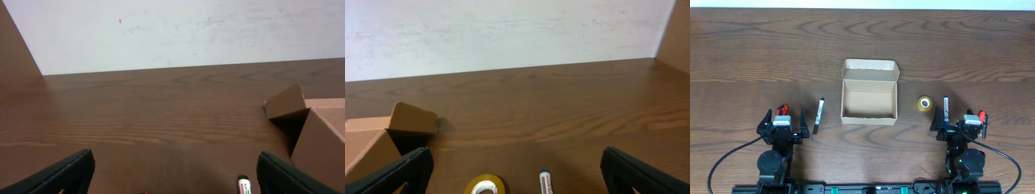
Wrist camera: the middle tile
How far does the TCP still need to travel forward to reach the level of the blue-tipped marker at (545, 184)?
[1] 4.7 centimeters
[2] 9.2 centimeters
[2] 9.2 centimeters
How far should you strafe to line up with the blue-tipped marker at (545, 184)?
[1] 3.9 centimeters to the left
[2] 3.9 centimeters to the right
[2] 3.9 centimeters to the right
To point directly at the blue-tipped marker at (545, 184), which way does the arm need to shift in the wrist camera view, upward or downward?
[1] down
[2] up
[1] down
